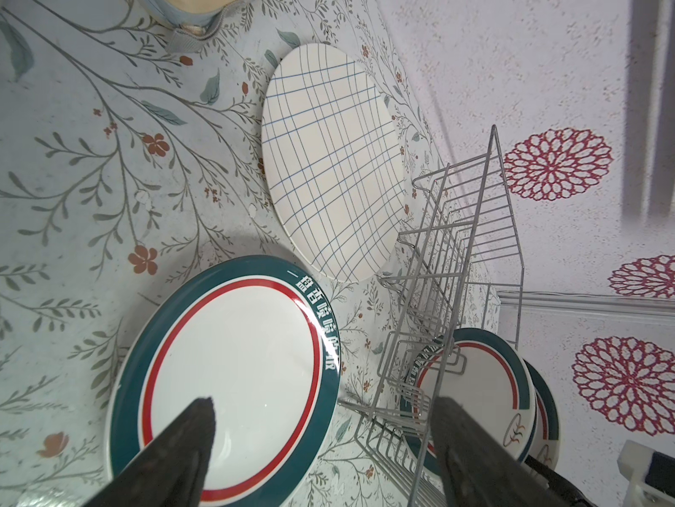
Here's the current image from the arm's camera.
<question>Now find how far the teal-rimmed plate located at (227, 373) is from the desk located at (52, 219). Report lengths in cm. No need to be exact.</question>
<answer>My estimate is 15 centimeters.</answer>
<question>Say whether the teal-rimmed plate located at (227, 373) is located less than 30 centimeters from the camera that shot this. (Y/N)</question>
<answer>Y</answer>
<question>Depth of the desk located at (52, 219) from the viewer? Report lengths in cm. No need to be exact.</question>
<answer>Roughly 15 centimeters.</answer>
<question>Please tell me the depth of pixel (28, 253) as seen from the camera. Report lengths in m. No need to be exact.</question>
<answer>About 0.14 meters.</answer>
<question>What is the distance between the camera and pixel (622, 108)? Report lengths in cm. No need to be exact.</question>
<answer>Pixel (622, 108) sits about 46 centimeters away.</answer>
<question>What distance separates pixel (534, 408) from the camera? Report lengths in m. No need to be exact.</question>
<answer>Roughly 0.30 meters.</answer>
